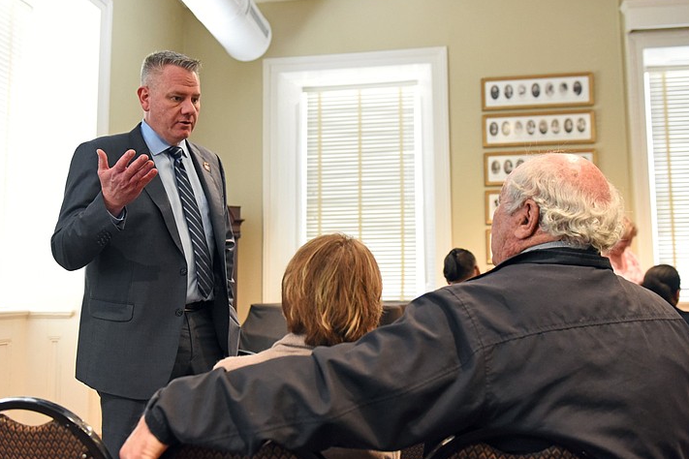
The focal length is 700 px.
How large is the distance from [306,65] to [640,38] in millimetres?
2660

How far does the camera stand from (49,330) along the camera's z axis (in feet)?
14.4

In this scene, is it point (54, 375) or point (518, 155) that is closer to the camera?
point (54, 375)

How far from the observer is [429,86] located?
578cm

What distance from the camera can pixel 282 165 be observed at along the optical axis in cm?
592

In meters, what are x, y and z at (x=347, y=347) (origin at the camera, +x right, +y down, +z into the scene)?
(0.00, 0.20, 1.17)

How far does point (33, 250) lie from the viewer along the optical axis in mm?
4464

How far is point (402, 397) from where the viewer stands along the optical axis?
1119mm

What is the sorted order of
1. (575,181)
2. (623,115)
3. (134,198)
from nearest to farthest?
(575,181), (134,198), (623,115)

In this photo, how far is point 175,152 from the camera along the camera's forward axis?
2.26m

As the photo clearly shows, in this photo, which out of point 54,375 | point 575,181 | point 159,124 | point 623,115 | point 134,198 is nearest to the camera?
point 575,181

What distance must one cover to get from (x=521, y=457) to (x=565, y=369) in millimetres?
175

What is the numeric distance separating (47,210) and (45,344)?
844 mm

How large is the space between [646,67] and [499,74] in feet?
4.14

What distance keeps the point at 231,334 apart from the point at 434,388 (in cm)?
114

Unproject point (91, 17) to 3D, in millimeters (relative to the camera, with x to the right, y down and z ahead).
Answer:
(-1631, -1365, 4533)

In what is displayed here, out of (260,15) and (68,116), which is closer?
(68,116)

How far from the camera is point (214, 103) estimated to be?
6.01m

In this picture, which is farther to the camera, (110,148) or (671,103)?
(671,103)

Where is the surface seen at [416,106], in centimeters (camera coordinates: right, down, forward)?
(62, -106, 604)

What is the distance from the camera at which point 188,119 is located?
2.24 meters

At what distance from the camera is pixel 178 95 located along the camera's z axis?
225cm

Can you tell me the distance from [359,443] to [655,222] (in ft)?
16.9
